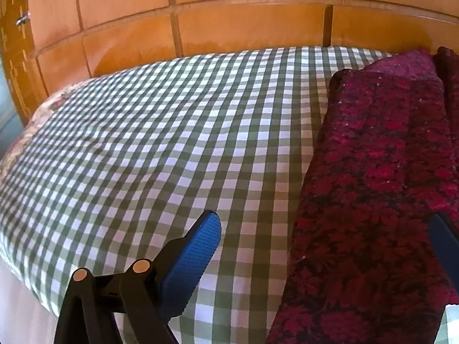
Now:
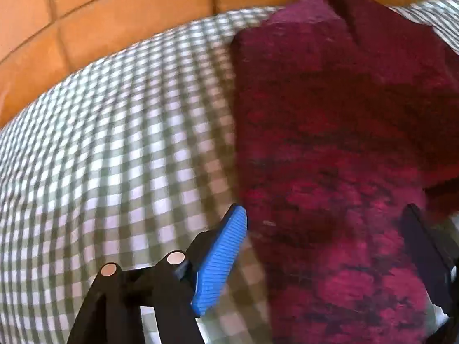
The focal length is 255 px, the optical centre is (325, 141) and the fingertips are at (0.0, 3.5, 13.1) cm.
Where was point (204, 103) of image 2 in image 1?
[293, 129]
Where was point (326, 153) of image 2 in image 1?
[378, 208]
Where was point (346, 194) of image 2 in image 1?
[382, 248]
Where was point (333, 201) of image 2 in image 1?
[367, 251]
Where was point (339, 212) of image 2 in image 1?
[368, 262]
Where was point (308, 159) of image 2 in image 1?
[360, 208]
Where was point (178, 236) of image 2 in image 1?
[229, 233]
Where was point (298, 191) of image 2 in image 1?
[340, 232]
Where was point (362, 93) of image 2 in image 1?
[433, 161]
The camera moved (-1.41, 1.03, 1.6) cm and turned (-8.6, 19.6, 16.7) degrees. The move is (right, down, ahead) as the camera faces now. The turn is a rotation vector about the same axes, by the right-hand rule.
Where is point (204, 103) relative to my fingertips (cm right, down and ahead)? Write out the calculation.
Match in image 1: (293, 129)
Lens distortion: too large to triangulate
Depth by eye ≈ 27.1 cm
Right of the camera ≈ -14.1 cm
Down from the camera ≈ -4.5 cm
Offset = (right, down, depth) − fingertips = (-14.1, -4.5, 27.1) − (0.0, 3.5, 13.1) = (-14.1, -8.0, 14.0) cm
Between the fingers? no
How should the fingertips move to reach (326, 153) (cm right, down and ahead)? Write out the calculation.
Match in image 1: (378, 208)
Lens distortion: too large to triangulate
Depth by eye ≈ 16.7 cm
Right of the camera = (x − centre x) × depth ÷ focal length = (326 − 325) × 16.7 ÷ 255 = 0.1 cm
Down from the camera = (y − centre y) × depth ÷ focal length = (153 − 141) × 16.7 ÷ 255 = 0.8 cm
Offset = (right, down, depth) − fingertips = (0.1, 0.8, 16.7) − (0.0, 3.5, 13.1) = (0.1, -2.7, 3.6) cm
Between the fingers? no
